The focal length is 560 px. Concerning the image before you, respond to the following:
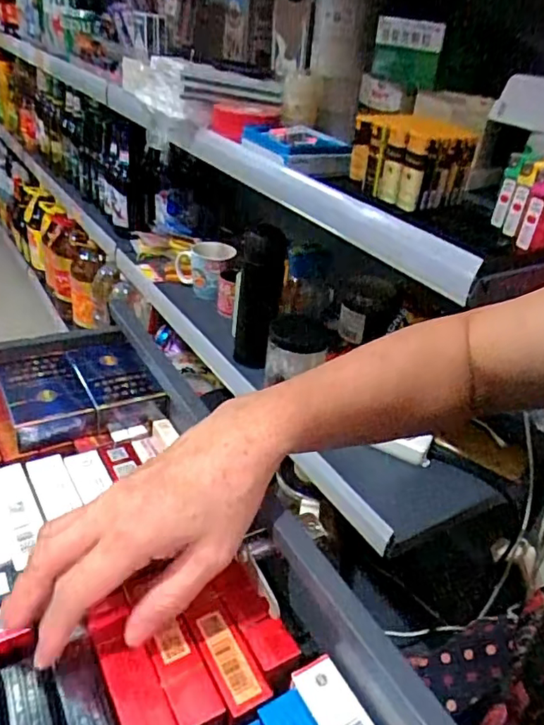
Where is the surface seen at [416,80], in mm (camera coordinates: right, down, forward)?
(186, -365, 725)

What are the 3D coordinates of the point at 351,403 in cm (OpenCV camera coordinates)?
(4.7, 2.4, 33.0)

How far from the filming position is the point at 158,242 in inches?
47.77

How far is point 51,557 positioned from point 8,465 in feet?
0.47

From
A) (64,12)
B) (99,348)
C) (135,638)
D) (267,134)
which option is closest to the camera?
(135,638)

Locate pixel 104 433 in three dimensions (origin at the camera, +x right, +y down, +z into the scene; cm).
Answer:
(-12.5, 5.4, 42.0)

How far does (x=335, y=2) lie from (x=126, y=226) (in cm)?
72.3

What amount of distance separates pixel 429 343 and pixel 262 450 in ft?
0.50

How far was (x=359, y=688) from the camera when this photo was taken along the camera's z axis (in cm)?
27.9

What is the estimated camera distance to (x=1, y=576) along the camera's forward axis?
314 millimetres

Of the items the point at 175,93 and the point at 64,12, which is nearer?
the point at 175,93

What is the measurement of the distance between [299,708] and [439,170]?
1.527 ft

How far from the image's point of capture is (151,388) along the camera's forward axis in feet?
1.42

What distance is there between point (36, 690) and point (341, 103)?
788mm

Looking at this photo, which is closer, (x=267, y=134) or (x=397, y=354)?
(x=397, y=354)

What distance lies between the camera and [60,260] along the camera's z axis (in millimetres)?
1670

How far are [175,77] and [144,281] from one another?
42.8 cm

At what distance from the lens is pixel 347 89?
0.81 meters

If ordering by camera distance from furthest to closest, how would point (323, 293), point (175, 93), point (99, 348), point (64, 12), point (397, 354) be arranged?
point (64, 12)
point (323, 293)
point (175, 93)
point (99, 348)
point (397, 354)

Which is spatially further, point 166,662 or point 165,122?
point 165,122

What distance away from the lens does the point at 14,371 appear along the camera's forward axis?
433 mm

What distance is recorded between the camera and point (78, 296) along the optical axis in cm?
152.4

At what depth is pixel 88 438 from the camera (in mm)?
409
